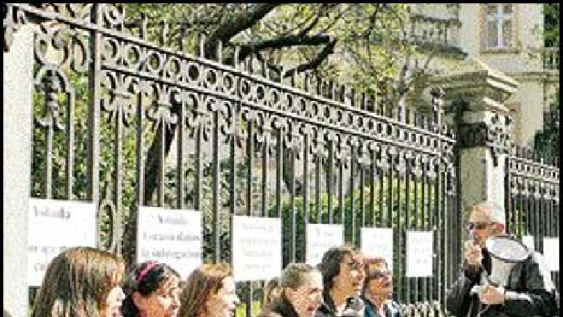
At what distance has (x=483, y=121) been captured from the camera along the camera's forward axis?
16.4 metres

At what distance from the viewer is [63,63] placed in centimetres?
894

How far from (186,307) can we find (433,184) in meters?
7.04

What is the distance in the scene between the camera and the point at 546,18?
203 ft

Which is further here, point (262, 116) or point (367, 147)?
point (367, 147)

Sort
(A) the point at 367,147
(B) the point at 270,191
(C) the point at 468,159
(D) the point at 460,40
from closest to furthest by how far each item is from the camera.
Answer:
(A) the point at 367,147, (C) the point at 468,159, (B) the point at 270,191, (D) the point at 460,40

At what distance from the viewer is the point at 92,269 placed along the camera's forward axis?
723cm

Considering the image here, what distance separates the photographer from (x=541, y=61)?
6458cm

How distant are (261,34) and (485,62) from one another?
125 ft

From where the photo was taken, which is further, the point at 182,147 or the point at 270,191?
the point at 270,191

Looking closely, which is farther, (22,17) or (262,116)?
(262,116)

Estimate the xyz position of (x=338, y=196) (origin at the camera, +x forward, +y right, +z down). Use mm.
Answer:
(12944, 366, 248)

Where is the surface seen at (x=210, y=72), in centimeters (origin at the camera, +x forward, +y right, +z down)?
(1071, -38, -46)

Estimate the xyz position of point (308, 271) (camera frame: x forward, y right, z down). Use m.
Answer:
(9.61, 0.13, 0.54)

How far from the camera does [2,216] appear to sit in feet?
26.5

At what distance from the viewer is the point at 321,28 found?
29297 millimetres

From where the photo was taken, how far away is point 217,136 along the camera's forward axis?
1069cm

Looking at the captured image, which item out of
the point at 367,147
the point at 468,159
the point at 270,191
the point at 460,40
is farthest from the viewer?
the point at 460,40

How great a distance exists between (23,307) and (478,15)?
61.5 meters

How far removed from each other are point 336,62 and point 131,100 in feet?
71.8

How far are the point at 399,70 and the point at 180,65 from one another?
112 feet

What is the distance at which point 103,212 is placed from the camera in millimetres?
9194

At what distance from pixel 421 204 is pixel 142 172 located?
574cm
